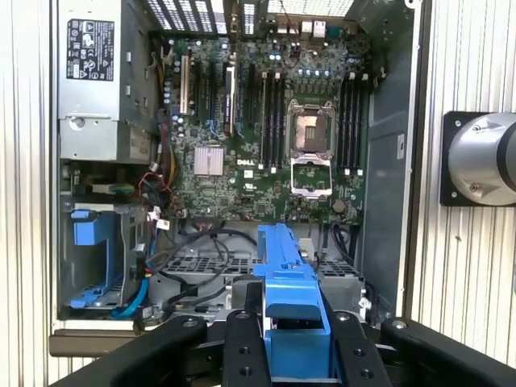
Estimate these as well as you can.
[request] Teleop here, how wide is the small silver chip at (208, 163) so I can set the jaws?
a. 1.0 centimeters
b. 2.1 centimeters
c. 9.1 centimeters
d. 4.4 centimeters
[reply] d
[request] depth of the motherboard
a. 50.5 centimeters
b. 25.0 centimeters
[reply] a
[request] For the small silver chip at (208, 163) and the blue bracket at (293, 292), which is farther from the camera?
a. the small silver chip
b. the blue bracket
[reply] a
